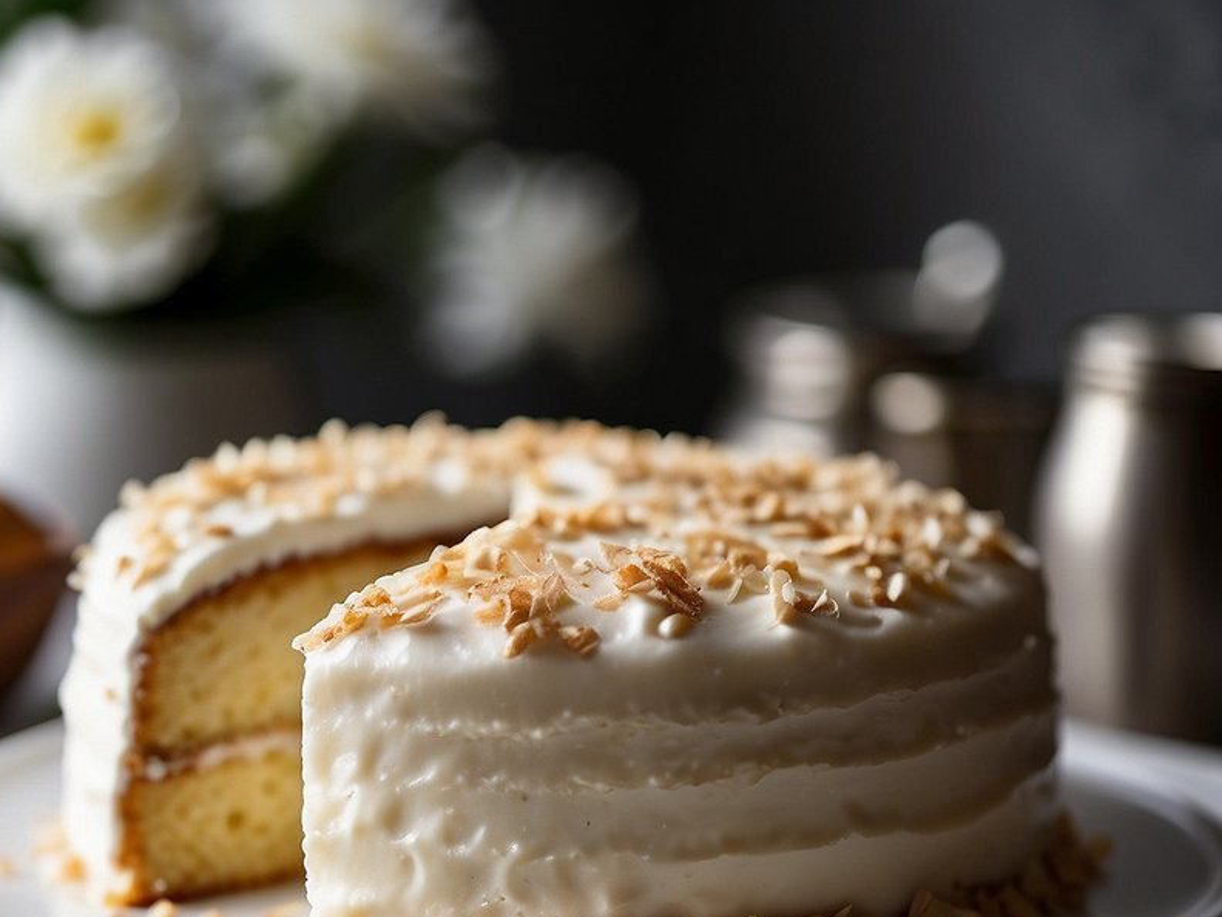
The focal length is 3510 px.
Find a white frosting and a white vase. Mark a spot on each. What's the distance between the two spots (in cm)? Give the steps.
White frosting: pixel (614, 727), depth: about 75.8 cm
White vase: pixel (47, 391), depth: about 110.6 cm
Gap in the image plane: about 19.6 cm
Depth gap = 110.6 - 75.8 = 34.8 cm
Straight-line distance = sqrt(gap in the image plane^2 + depth gap^2) = sqrt(19.6^2 + 34.8^2) = 39.9 cm
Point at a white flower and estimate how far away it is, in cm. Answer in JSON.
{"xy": [71, 121], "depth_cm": 103.8}
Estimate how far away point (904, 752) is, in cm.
78.1
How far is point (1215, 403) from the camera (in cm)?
97.7
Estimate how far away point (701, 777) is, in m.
0.762
